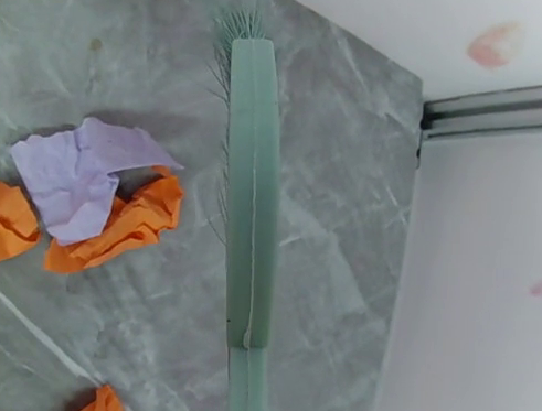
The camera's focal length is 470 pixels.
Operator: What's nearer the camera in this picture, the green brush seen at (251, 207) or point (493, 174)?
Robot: The nearer one is the green brush seen at (251, 207).
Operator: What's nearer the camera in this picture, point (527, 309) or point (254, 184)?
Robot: The nearer one is point (254, 184).
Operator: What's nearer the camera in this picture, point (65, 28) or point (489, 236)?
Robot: The nearer one is point (65, 28).
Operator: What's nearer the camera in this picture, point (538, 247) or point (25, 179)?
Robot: The nearer one is point (25, 179).
